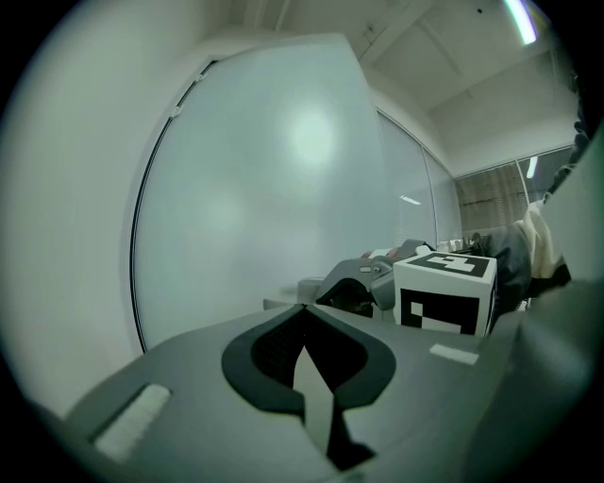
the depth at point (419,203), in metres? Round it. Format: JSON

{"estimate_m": 0.96}

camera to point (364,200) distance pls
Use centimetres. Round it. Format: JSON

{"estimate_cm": 73}

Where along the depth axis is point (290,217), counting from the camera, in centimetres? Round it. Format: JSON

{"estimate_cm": 58}

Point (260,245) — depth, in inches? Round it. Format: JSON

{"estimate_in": 21}

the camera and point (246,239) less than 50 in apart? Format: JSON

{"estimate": true}

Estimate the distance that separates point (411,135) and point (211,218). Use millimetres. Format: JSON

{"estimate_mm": 1885}

